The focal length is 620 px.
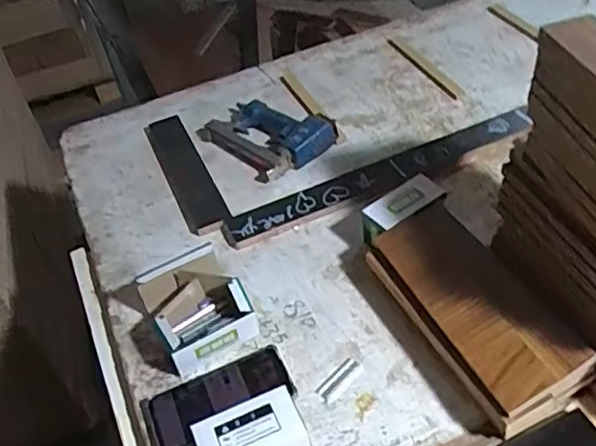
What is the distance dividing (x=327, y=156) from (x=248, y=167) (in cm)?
13.0

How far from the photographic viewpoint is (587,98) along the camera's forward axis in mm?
621

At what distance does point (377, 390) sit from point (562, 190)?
1.009ft

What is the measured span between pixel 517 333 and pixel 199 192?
1.789 ft

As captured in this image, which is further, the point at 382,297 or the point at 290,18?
the point at 290,18

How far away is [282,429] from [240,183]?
0.45 metres

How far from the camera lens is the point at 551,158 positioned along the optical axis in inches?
27.50

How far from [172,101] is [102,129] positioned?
137mm

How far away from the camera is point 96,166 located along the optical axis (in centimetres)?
105.3

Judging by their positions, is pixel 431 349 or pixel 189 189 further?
pixel 189 189

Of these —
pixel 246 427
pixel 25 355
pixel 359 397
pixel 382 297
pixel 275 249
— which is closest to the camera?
pixel 246 427

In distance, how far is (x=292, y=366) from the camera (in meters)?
0.75

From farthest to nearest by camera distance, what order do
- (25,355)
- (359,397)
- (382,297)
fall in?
(25,355) → (382,297) → (359,397)

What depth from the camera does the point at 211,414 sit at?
0.66 meters

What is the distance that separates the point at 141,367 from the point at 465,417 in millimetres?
390

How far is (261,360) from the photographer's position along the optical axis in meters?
0.75

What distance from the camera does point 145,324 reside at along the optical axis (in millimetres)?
821

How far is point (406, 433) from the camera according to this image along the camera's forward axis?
2.218 ft

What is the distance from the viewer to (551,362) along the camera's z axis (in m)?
0.64

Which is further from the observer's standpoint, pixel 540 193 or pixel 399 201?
pixel 399 201

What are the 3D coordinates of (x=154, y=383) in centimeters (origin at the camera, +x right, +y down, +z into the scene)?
(-17.4, 19.5, 75.6)

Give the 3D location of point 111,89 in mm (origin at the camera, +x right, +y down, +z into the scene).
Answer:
(-706, -507, 2357)

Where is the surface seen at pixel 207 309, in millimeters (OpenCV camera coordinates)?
(-116, 112, 799)
